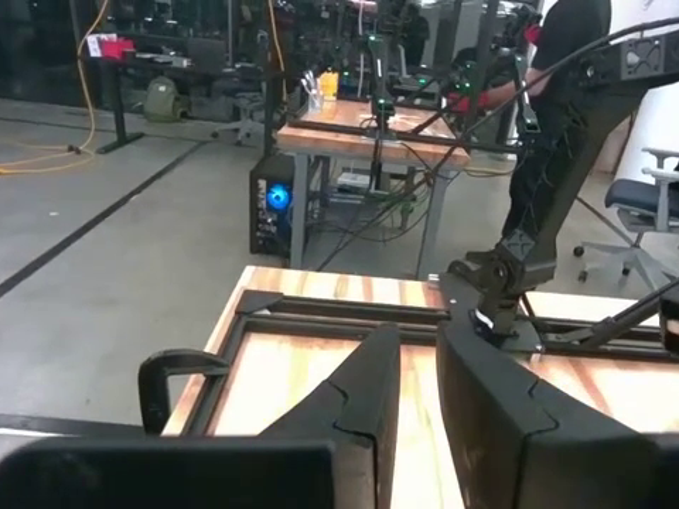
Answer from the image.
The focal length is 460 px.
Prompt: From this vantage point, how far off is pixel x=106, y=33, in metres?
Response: Depth: 3.772m.

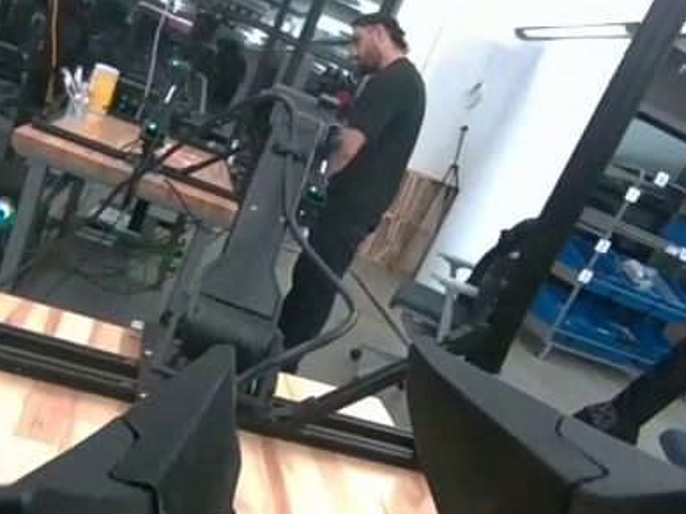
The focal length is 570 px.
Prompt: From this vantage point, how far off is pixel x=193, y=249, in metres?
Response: Depth: 1.934m.

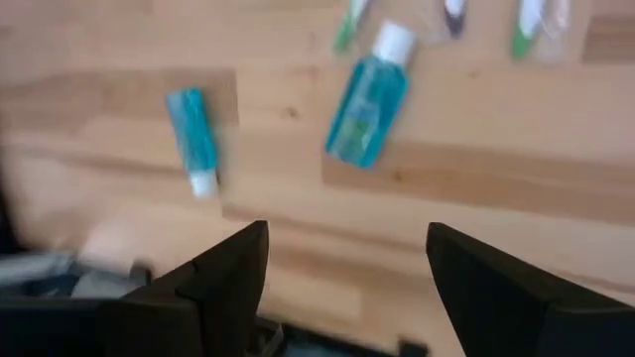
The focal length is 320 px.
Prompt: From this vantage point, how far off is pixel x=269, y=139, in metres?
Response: Depth: 0.261m.

